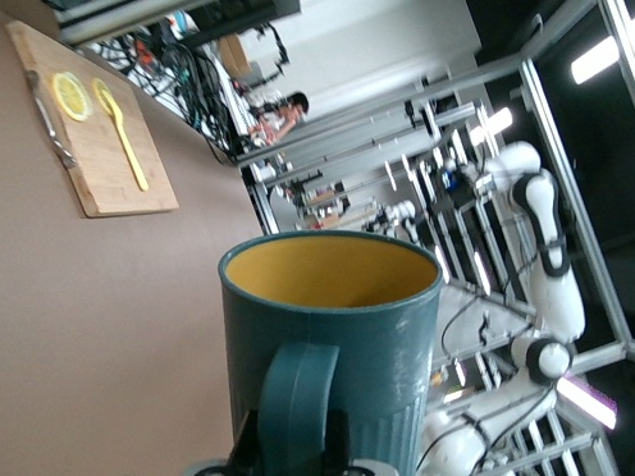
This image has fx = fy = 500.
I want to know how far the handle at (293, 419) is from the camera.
Around 12.7 cm.
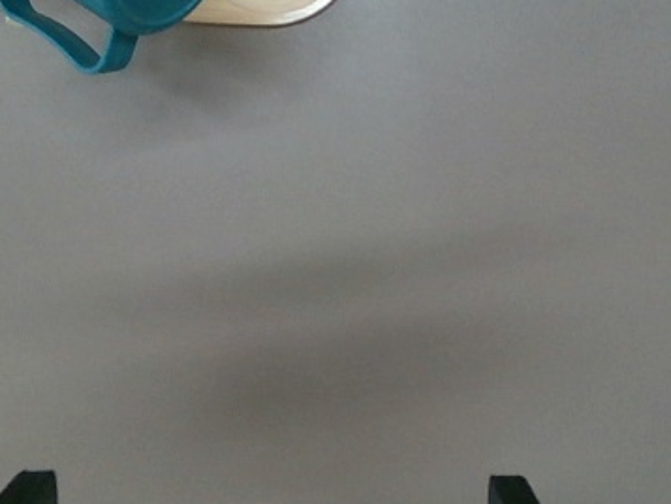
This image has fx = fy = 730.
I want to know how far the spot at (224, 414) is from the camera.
Around 59.7 cm.
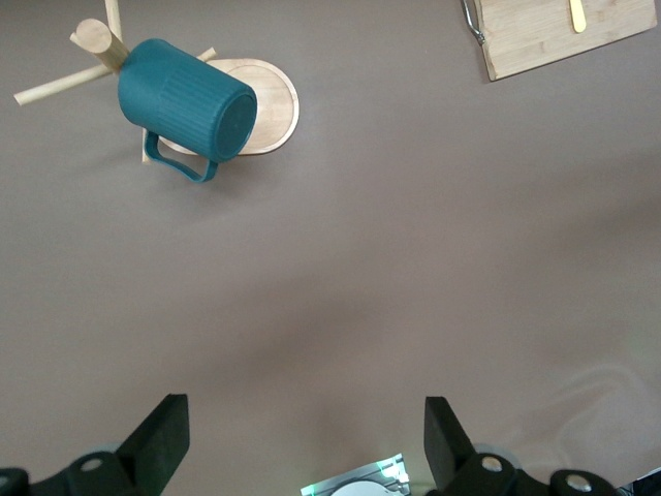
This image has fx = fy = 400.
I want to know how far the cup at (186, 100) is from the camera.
Around 33.7 cm.
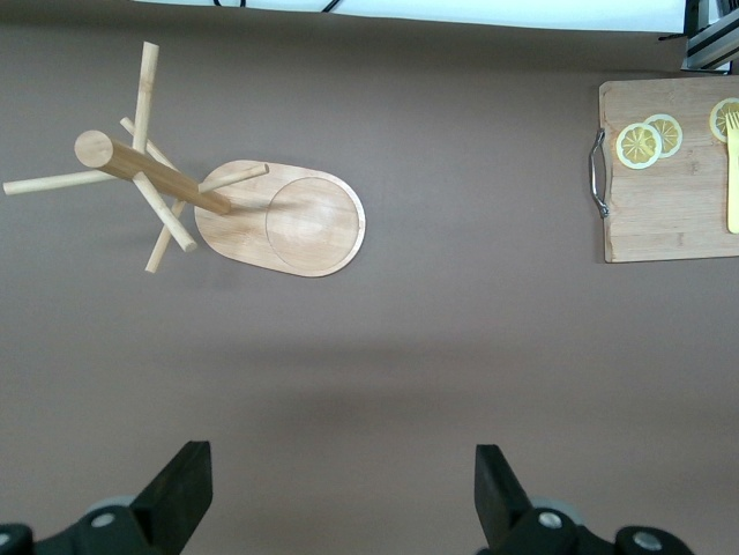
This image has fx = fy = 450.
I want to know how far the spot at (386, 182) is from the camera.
Around 58.7 cm.
